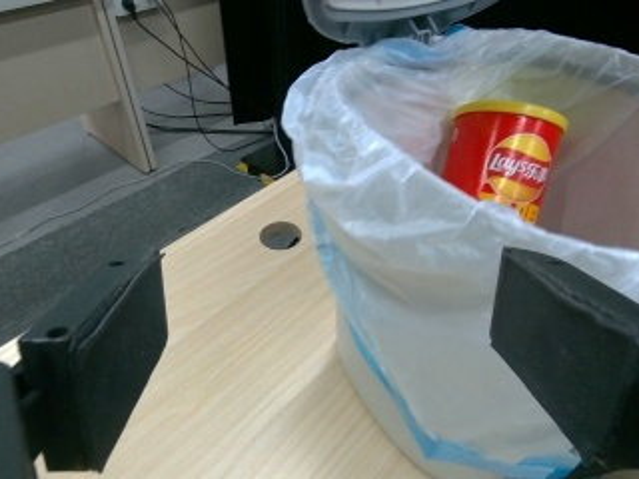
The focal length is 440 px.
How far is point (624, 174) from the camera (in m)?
0.27
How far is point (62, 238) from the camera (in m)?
1.50
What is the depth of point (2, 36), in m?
1.23
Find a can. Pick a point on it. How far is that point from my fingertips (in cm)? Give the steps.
Where the fingertips would meet: at (332, 268), depth ≈ 11.4 cm
Can: at (508, 132), depth ≈ 23.7 cm
Forward = object depth − fingertip depth = 23.7 − 11.4 = 12.3 cm
Right of the fingertips ≈ 10.7 cm
Down from the fingertips ≈ -6.6 cm
Total distance = √(forward² + right² + down²) = √(12.3² + 10.7² + (-6.6)²) = 17.6 cm
